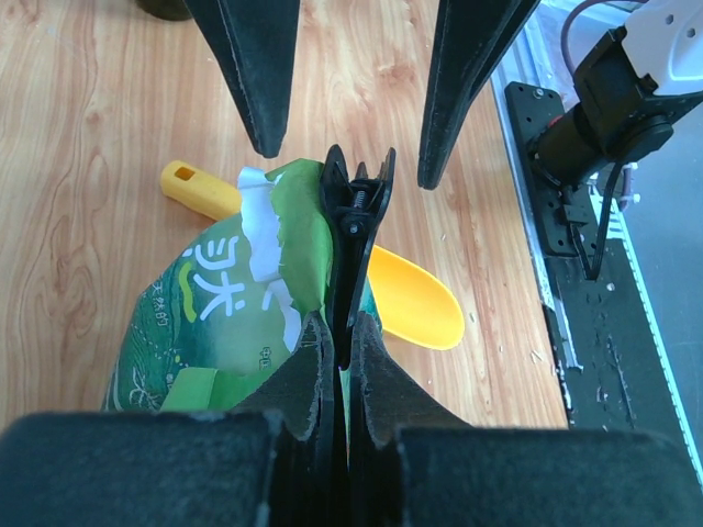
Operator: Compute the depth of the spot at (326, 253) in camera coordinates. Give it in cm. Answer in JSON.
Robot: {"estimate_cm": 14}
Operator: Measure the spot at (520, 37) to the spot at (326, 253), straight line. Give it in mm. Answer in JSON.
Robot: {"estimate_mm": 538}
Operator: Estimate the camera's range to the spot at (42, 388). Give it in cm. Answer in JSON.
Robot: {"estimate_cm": 27}
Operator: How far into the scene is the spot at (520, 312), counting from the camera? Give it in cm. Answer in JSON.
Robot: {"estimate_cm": 41}
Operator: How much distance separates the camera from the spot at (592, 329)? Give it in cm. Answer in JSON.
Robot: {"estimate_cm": 43}
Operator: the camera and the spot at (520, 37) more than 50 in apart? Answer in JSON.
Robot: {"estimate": false}
